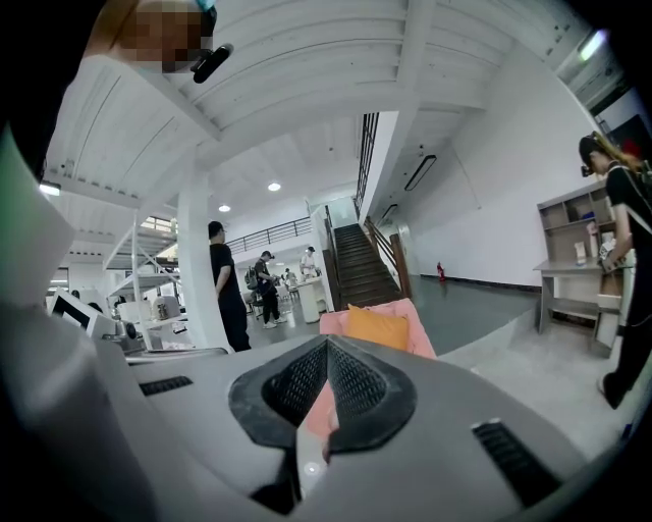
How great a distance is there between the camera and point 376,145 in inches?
86.45

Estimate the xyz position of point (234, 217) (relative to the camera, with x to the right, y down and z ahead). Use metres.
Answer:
(-5.200, -2.310, 7.582)

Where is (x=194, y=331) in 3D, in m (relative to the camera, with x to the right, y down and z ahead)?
(-1.255, 0.677, 1.079)

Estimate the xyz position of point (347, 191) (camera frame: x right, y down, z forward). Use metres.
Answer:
(1.032, -3.668, 7.815)

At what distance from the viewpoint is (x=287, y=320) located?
126.60 inches

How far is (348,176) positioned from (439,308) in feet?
22.627

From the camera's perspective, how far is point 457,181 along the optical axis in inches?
81.68

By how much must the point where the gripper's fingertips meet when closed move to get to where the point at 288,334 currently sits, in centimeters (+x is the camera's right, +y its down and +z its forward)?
(-65.1, 119.5, 223.5)

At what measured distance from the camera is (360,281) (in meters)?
3.579

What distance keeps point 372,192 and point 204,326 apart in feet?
12.432

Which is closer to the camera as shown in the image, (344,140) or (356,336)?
(356,336)

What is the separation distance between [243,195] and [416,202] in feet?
22.767

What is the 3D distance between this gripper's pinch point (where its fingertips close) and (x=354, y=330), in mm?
778

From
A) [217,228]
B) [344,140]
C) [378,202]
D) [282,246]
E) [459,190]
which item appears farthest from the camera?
[282,246]

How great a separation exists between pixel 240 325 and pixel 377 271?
3168 mm

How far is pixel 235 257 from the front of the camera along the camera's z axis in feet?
23.468

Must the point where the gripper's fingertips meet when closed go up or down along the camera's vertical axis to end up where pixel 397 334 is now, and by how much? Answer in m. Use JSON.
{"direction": "down", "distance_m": 0.369}

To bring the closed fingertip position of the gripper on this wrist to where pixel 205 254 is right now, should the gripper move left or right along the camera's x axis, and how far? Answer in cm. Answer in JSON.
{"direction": "left", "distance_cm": 122.1}

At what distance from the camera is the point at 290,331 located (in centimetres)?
247.7

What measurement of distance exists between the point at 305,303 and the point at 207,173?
248.8 centimetres

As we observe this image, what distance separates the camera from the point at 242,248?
7289 mm

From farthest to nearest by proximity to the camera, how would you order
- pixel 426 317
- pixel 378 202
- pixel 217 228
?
pixel 378 202
pixel 426 317
pixel 217 228

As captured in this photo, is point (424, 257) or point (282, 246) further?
point (282, 246)

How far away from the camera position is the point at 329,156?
5520 millimetres

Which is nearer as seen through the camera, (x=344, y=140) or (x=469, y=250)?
(x=469, y=250)

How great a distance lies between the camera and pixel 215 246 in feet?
4.526

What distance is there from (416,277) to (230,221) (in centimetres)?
928.4
